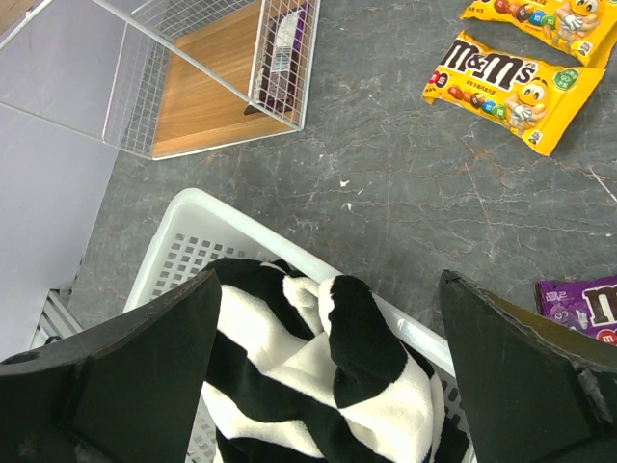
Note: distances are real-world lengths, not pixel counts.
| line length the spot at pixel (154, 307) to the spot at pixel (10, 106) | 662 mm. |
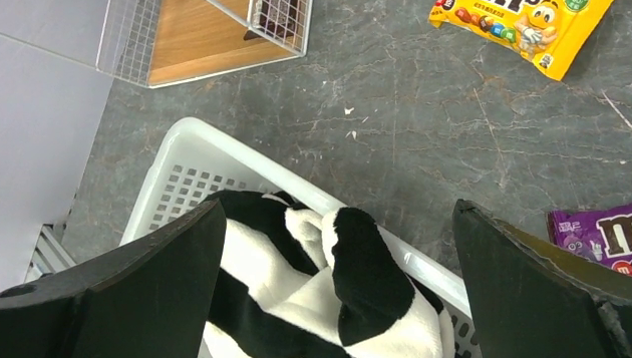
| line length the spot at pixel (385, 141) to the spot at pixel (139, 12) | 540 mm. |
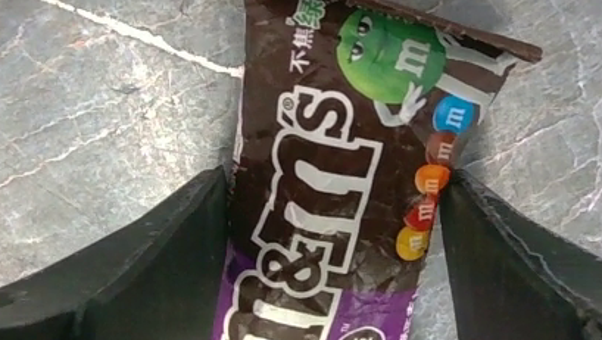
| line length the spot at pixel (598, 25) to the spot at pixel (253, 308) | 99 mm. |
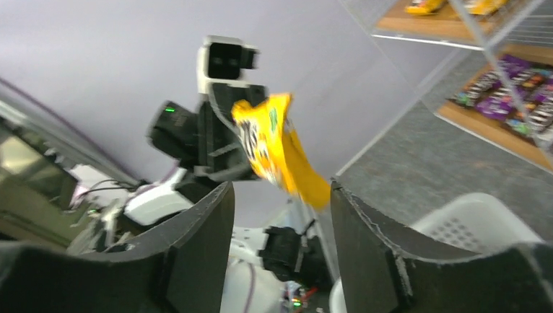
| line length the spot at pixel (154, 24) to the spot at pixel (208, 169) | 525 mm. |
